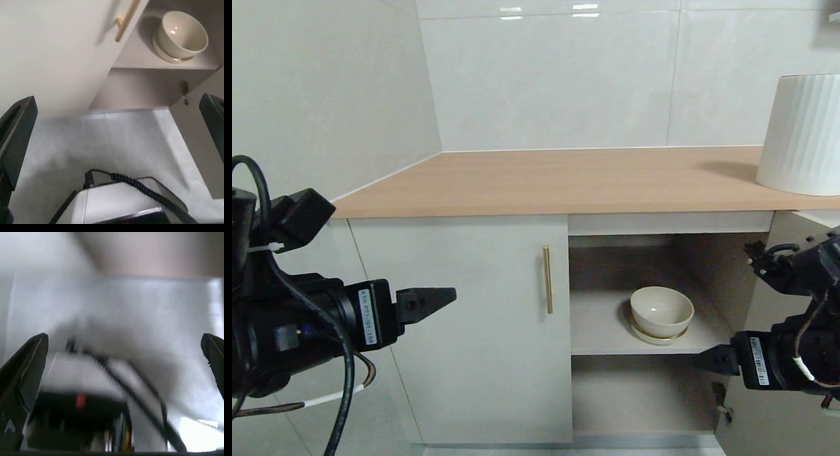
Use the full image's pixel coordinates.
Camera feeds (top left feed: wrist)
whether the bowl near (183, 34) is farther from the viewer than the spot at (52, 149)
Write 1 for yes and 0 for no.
0
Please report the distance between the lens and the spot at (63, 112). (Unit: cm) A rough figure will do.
It's about 74 cm away.
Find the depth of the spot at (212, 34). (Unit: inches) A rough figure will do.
Looks like 28 in.
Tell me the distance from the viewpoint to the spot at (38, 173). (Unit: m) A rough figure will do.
Looks like 0.78 m.
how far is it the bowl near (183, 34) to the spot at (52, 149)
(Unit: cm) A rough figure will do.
Just about 60 cm.
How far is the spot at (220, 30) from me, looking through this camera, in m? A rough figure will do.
Roughly 0.68 m from the viewpoint.
